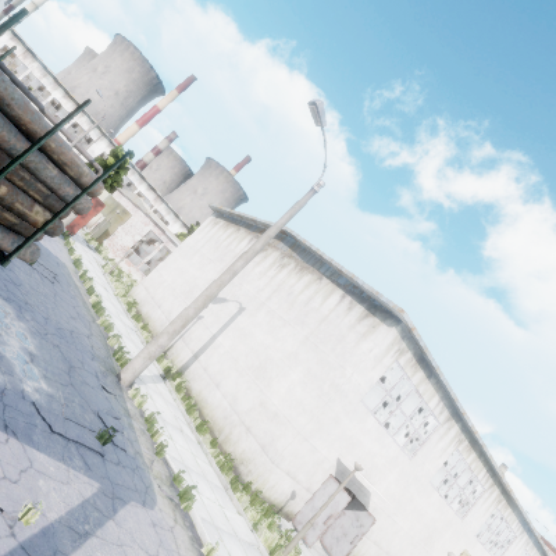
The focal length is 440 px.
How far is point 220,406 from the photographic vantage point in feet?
60.4

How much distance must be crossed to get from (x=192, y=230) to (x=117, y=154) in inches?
540

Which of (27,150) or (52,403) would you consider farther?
(52,403)

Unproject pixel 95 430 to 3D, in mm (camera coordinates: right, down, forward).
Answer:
(-3805, 3099, 9352)

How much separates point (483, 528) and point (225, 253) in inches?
1298

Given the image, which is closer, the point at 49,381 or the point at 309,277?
the point at 49,381

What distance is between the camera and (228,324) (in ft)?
70.0

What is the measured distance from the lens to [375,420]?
18.1m

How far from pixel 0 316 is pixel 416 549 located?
74.5 feet

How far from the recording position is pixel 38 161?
5709 mm

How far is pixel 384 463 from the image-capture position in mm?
19497

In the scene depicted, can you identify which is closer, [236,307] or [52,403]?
[52,403]

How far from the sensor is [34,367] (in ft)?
30.4

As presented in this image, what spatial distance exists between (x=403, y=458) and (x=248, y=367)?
7.73m

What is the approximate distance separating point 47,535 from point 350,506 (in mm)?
15456

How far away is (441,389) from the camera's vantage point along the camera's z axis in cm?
1988

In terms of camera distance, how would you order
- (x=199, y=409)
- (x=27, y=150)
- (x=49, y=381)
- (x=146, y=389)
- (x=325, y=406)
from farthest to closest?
(x=199, y=409), (x=325, y=406), (x=146, y=389), (x=49, y=381), (x=27, y=150)

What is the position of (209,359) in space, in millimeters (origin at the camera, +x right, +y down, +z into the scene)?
(-3184, 3591, 20503)

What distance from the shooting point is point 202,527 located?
990cm

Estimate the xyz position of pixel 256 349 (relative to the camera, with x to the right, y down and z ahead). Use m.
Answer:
(-0.98, 2.96, 19.39)

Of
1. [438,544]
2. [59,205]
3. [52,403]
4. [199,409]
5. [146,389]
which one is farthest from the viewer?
[438,544]

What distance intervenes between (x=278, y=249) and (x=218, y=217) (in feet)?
23.3

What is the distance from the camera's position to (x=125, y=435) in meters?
10.6
